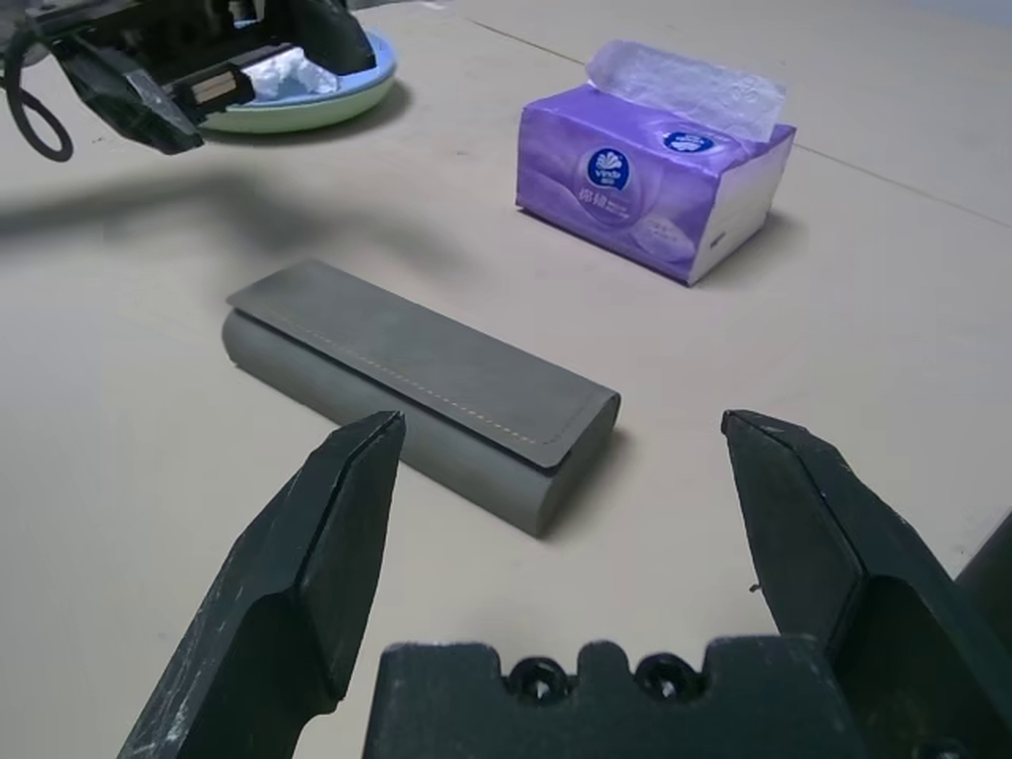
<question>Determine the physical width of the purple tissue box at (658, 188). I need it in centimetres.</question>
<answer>Around 7.6 centimetres.</answer>
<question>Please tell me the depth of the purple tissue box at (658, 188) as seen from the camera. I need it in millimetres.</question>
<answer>Around 302 millimetres.</answer>
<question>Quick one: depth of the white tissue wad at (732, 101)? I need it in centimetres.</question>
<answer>Around 30.9 centimetres.</answer>
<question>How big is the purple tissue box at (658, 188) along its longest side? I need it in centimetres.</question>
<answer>Around 14.2 centimetres.</answer>
